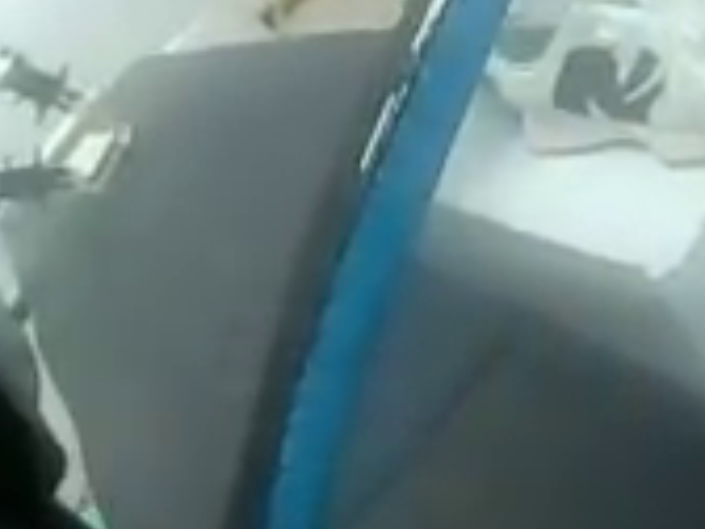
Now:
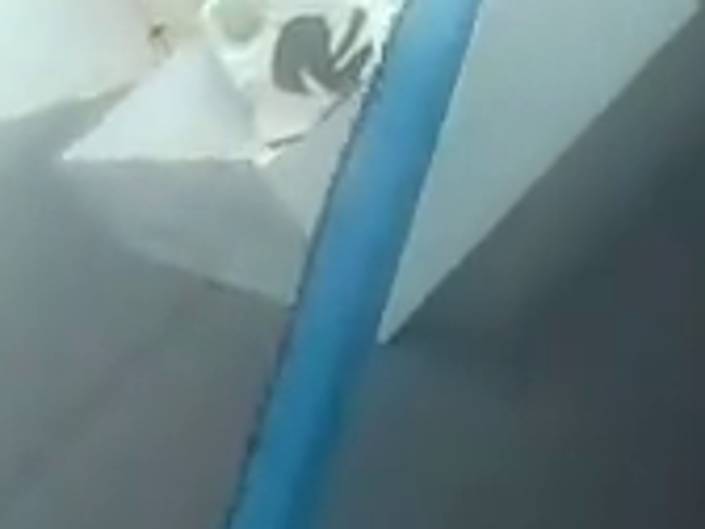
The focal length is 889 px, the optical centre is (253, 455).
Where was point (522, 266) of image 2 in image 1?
out of view
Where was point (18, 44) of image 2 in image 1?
out of view
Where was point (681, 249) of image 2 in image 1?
out of view
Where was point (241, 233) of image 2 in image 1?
[593, 299]
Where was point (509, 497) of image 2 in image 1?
out of view
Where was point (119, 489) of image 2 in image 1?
[483, 524]
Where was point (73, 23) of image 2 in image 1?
out of view
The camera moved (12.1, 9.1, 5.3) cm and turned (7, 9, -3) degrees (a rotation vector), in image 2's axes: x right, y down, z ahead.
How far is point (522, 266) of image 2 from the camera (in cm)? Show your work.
Match in image 1: out of view, so can't triangulate
Estimated depth ≈ 36.8 cm
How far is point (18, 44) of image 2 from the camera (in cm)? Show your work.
Match in image 1: out of view, so can't triangulate
Estimated depth ≈ 410.0 cm
